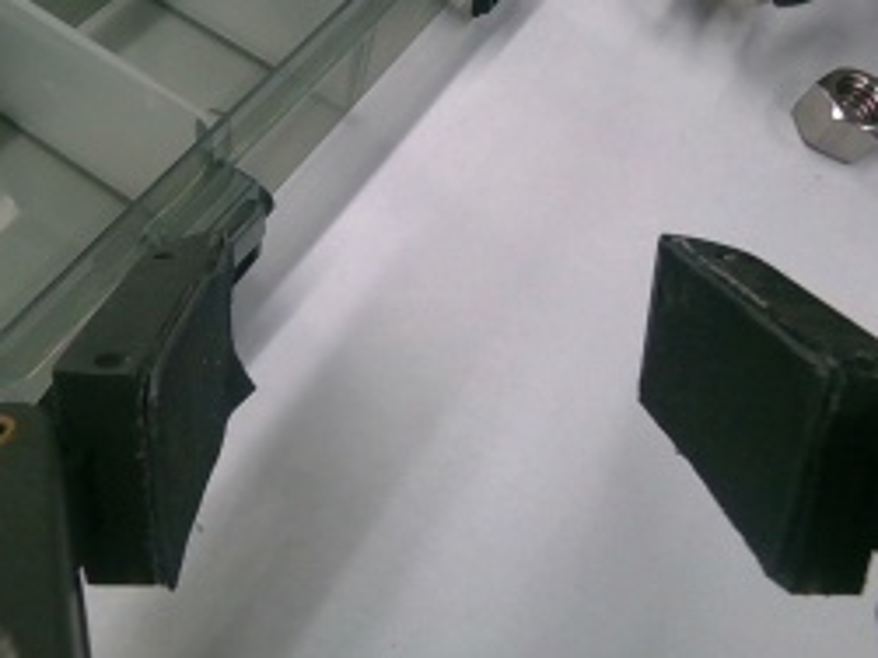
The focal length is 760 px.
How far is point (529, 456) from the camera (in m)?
0.146
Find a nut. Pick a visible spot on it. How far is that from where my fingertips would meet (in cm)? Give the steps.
Where the fingertips would meet: at (432, 294), depth ≈ 11.2 cm
Nut: at (851, 113), depth ≈ 18.6 cm
Ahead = object depth − fingertip depth = 18.6 − 11.2 = 7.4 cm
Right of the fingertips ≈ 11.1 cm
Down from the fingertips ≈ -4.3 cm
Total distance = √(ahead² + right² + down²) = √(7.4² + 11.1² + (-4.3)²) = 14.0 cm
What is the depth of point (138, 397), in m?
0.067
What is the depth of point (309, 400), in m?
0.145
